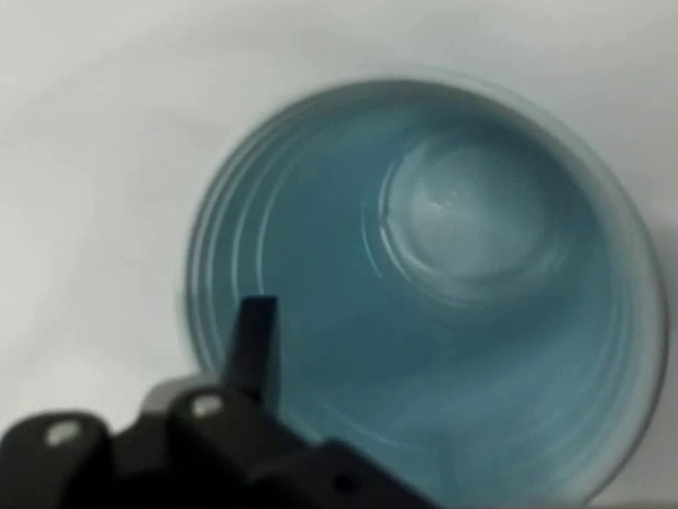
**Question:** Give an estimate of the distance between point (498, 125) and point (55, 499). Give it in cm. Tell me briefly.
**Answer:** They're about 19 cm apart.

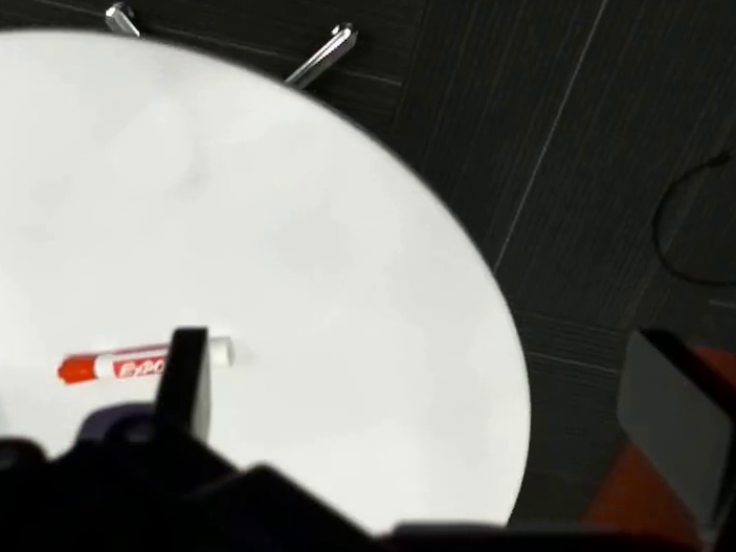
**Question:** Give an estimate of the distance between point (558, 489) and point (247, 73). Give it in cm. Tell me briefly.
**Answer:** They're about 147 cm apart.

